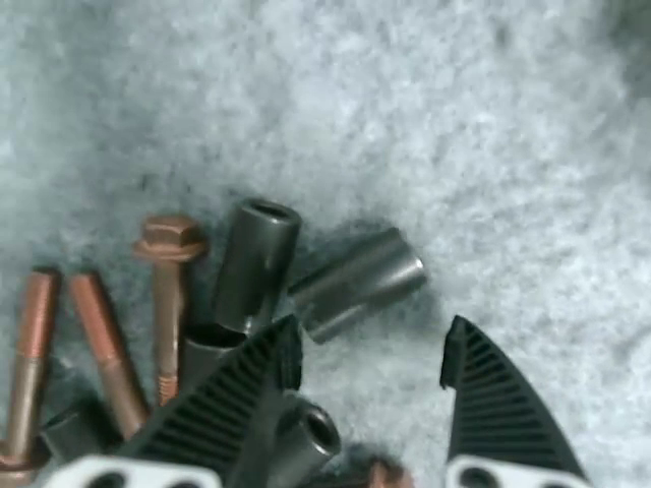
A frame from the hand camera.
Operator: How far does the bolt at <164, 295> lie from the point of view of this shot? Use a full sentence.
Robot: The bolt at <164, 295> has a depth from the camera of 13.1 cm.
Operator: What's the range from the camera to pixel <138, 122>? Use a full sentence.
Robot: Looking through the camera, pixel <138, 122> is about 13.2 cm away.
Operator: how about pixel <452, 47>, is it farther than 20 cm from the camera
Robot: No
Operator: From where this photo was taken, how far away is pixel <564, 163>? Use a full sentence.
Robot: The camera is separated from pixel <564, 163> by 11.7 cm.
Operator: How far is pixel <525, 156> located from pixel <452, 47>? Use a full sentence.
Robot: The straight-line distance between pixel <525, 156> and pixel <452, 47> is 3.3 cm.
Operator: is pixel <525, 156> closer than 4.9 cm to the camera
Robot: No
